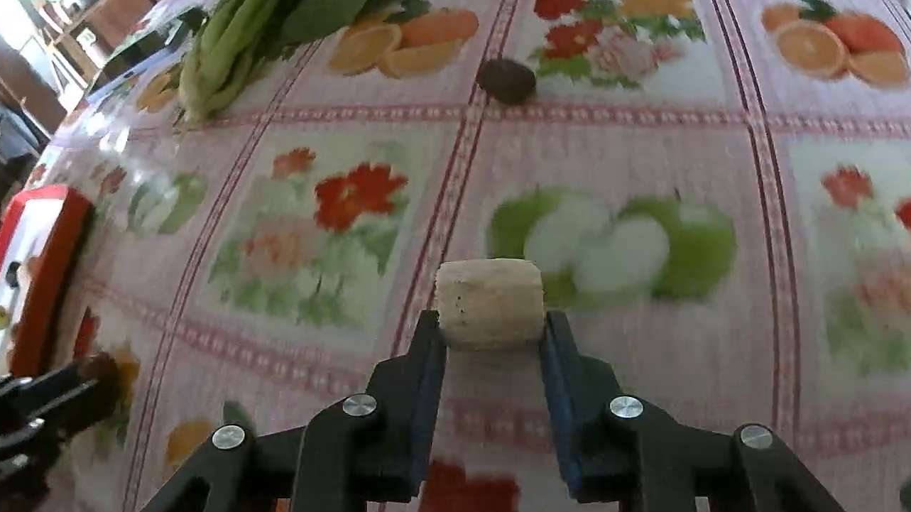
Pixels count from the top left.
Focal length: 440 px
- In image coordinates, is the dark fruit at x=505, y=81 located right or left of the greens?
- Right.
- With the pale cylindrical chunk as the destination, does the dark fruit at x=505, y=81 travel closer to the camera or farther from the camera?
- Closer.
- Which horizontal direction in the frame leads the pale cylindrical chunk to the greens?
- Left.
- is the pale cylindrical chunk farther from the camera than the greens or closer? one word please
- Closer.
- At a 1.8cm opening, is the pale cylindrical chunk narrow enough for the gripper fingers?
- No.
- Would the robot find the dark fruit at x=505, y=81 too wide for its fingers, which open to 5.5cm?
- No.
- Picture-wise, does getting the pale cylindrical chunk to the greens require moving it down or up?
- Up.
